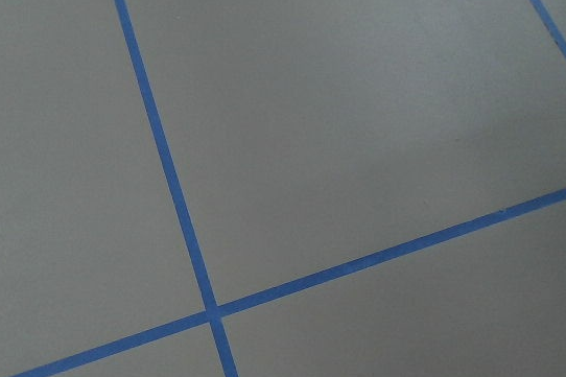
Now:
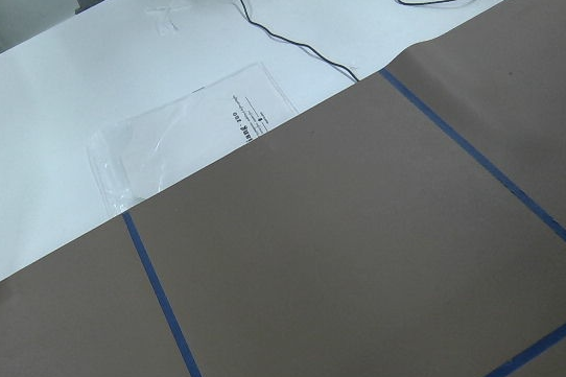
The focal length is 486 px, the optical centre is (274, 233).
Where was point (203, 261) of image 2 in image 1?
[194, 34]
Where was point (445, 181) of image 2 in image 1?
[489, 11]
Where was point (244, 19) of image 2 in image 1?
out of view
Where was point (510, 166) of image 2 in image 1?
[562, 13]
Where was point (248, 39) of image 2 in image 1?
out of view
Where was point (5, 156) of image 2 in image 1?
out of view
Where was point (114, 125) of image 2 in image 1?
out of view
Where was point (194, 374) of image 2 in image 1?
[164, 153]
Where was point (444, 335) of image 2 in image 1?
[444, 171]
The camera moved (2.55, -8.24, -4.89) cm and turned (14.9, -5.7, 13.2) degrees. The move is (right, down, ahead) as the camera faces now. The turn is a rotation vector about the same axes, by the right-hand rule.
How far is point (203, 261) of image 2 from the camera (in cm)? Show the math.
In image 1: (194, 34)
Lens distortion: small
With the camera's turn undone = (194, 34) rotated by (-14.9, 5.7, -13.2) degrees = (220, 187)
Shift in y = 187 − 261 = -74 px
Pixels from centre = 187 − 233 = -46 px
Depth = (focal length × move down − pixels from centre × move ahead) ÷ shift = (486 × (-8.24) − (-46) × (-4.89)) ÷ (-74) = (-4004.64 − 224.94) ÷ (-74) = -4229.58 ÷ (-74) = 57.2 cm
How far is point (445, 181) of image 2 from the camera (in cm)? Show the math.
In image 1: (489, 11)
Lens distortion: small
With the camera's turn undone = (489, 11) rotated by (-14.9, 5.7, -13.2) degrees = (486, 98)
Shift in y = 98 − 181 = -83 px
Pixels from centre = 98 − 233 = -135 px
Depth = (focal length × move down − pixels from centre × move ahead) ÷ shift = (486 × (-8.24) − (-135) × (-4.89)) ÷ (-83) = (-4004.64 − 660.15) ÷ (-83) = -4664.79 ÷ (-83) = 56.2 cm
